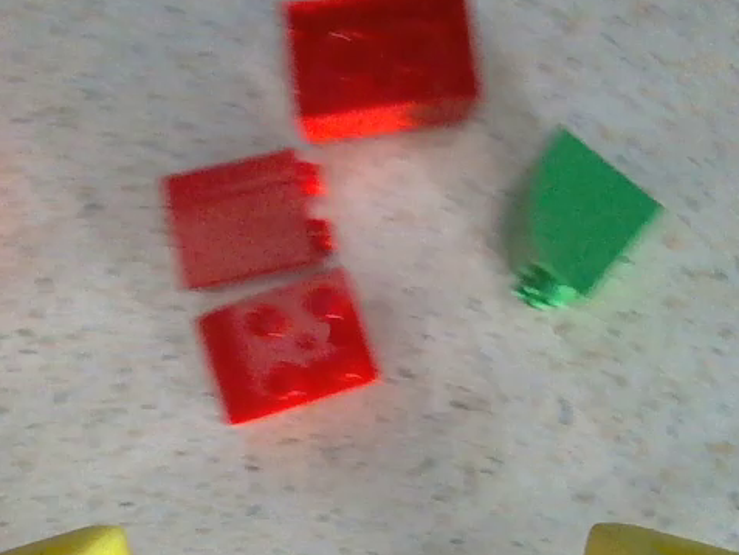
**What is the maximum extent of the green brick at (586, 211)?**
roughly 4.1 centimetres

**What's the camera's distance to the green brick at (586, 211)?**
roughly 14.2 centimetres

**Does a 1 centimetre opening suffice to grasp the green brick at (586, 211) across its width?**
no

**Report the depth value at the long red lego at (383, 56).**
roughly 15.3 centimetres

